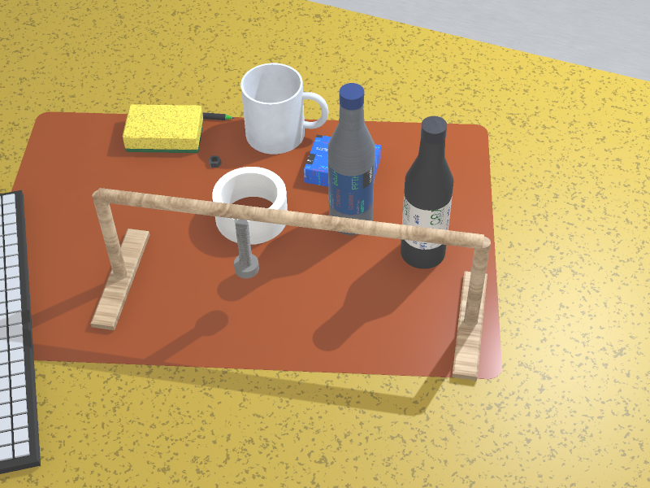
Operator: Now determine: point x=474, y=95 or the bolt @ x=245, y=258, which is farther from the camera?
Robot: point x=474, y=95
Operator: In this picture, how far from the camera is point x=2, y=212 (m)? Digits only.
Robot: 1.43
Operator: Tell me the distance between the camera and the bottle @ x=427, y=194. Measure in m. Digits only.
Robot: 1.27
